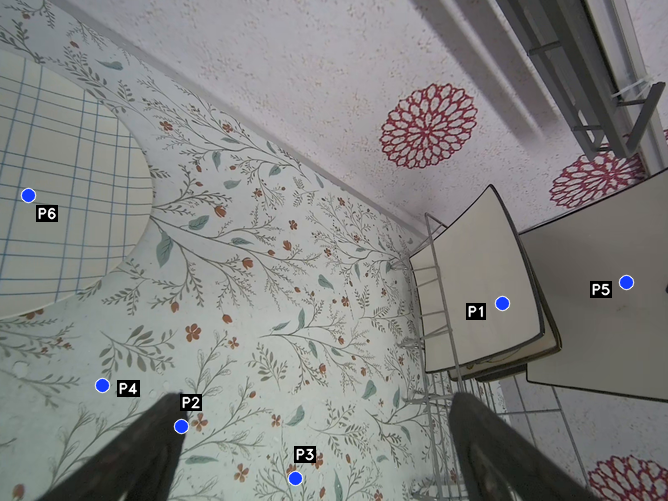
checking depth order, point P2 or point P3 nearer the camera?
Point P2
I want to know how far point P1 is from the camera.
Approximately 37 cm
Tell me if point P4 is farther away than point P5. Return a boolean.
False
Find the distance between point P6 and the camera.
Approximately 24 cm
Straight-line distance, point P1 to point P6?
Approximately 52 cm
